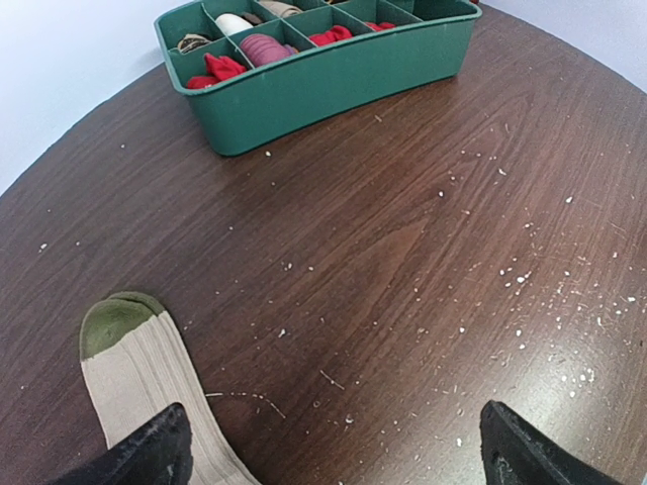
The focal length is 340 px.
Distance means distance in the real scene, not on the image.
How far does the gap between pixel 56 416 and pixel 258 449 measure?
0.173m

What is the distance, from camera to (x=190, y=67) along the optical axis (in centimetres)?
27.9

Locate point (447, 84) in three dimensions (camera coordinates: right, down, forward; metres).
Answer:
(0.125, -0.183, 0.326)

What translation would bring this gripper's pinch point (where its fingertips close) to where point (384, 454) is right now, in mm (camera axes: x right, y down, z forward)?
(30, 67, 81)

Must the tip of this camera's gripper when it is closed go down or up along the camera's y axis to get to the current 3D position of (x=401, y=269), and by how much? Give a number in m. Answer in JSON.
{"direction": "up", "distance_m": 0.040}

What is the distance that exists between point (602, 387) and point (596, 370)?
14 millimetres

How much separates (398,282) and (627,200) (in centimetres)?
25.8

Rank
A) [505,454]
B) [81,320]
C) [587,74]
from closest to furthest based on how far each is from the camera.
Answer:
[505,454] → [81,320] → [587,74]

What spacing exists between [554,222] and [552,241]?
2.0 centimetres

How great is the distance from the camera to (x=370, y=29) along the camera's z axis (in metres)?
0.270

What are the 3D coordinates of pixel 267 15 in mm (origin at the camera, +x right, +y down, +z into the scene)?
(-73, -265, 314)

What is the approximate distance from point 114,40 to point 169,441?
0.492 meters

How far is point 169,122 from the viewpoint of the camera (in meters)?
0.323

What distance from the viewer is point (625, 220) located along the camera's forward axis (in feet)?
0.776

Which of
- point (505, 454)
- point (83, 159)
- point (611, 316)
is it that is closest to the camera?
point (505, 454)

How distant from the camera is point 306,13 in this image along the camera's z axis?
296 millimetres

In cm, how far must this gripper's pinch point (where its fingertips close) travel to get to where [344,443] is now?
10.5

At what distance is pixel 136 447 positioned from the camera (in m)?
0.065

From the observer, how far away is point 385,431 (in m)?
0.181

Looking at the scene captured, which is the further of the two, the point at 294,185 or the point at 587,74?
the point at 587,74

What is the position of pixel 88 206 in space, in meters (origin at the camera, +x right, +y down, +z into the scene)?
(-0.243, -0.045, 0.277)

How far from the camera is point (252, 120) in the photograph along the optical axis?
0.256 metres

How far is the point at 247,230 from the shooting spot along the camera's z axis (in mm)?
251

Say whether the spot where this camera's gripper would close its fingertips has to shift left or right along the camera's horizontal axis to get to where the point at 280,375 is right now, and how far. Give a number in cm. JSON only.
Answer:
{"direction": "left", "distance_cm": 3.3}

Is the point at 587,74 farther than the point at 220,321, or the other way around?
the point at 587,74

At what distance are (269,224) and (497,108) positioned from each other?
0.858 ft

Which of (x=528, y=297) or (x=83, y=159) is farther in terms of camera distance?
(x=83, y=159)
